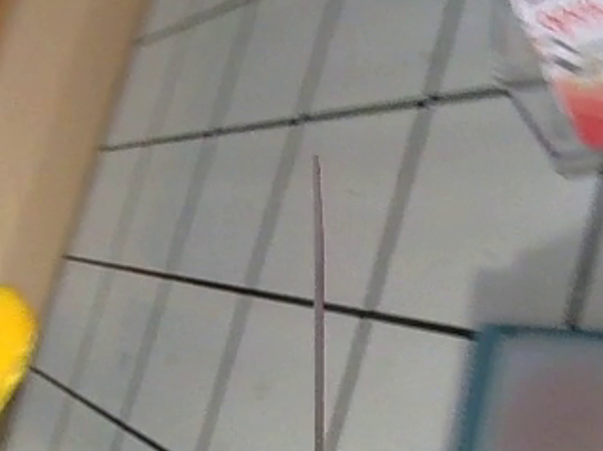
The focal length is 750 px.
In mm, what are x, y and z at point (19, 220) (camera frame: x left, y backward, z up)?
(269, -717, 4)

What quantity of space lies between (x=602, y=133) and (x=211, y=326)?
24.9cm

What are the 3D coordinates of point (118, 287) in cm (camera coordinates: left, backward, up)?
(13.4, -54.7, -4.6)

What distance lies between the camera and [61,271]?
655 millimetres

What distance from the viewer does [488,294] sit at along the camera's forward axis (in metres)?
0.278

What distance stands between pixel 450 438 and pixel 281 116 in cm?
23.2

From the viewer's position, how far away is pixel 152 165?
56.7 cm

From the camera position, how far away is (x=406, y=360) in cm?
29.9

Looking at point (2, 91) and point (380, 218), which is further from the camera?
point (2, 91)

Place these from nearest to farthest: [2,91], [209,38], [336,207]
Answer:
1. [336,207]
2. [209,38]
3. [2,91]

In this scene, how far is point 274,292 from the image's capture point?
389 millimetres

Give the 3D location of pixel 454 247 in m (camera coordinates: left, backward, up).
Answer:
(-0.061, -0.300, -0.009)

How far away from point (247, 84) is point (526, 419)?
1.014 feet

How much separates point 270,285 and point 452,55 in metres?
0.146

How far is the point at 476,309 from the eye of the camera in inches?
11.02

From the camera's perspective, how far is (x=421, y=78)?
35.1 cm

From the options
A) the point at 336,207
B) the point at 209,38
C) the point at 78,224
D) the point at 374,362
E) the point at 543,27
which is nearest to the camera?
the point at 543,27

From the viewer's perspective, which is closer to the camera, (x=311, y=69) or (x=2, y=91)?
(x=311, y=69)

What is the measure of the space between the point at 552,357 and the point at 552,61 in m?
0.095

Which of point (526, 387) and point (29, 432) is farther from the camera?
point (29, 432)

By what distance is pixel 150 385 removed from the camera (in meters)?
0.459

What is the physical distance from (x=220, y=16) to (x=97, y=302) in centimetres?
23.1

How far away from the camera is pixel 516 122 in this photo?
29.7 cm
